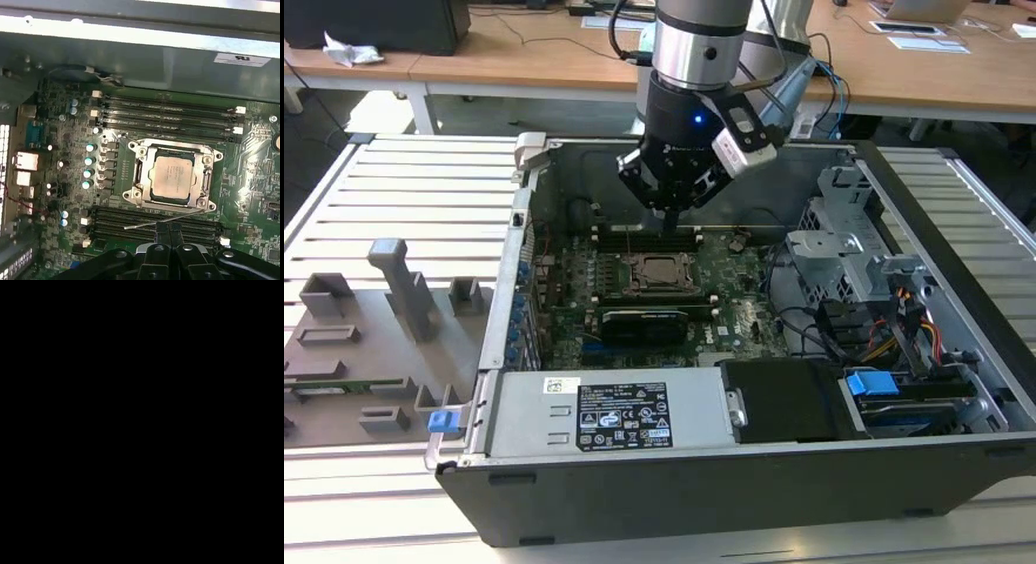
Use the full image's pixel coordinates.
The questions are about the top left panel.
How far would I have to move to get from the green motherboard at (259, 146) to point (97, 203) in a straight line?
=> about 0.187 meters
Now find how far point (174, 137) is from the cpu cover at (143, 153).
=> about 0.037 meters
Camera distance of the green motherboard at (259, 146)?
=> about 0.240 meters
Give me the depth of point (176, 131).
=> about 0.247 meters
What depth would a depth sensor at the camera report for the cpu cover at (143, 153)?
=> about 0.249 meters
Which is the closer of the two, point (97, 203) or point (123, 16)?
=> point (123, 16)
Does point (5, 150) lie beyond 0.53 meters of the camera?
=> no
